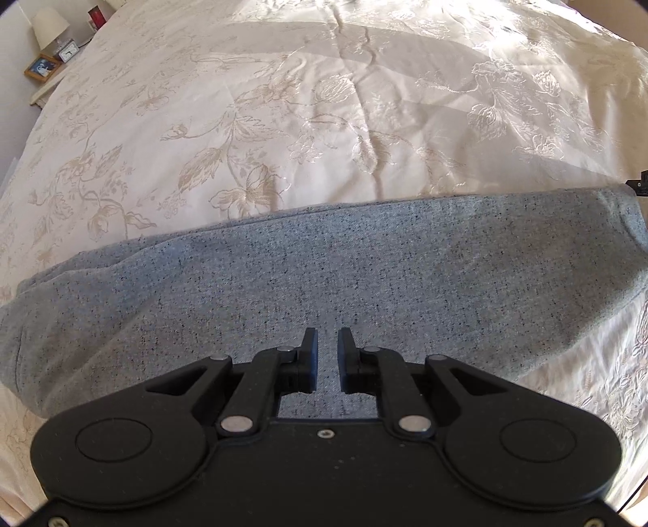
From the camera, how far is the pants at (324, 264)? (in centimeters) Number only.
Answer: 24.8
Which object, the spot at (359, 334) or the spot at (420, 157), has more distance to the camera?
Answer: spot at (420, 157)
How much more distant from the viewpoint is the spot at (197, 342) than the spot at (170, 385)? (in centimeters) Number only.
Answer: 15.6
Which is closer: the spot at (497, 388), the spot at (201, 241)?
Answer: spot at (497, 388)
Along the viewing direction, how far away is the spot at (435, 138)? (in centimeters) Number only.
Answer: 28.6
